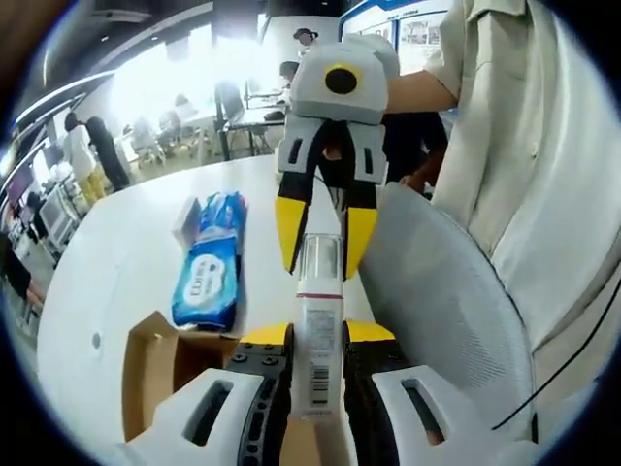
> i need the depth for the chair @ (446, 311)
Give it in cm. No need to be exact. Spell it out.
twenty-three centimetres
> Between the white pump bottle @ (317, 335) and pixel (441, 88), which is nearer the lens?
the white pump bottle @ (317, 335)
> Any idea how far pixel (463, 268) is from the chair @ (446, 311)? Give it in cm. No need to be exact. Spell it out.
six centimetres
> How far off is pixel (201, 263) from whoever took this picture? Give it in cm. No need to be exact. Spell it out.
thirty-three centimetres
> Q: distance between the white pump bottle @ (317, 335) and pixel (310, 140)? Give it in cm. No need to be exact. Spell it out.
thirteen centimetres
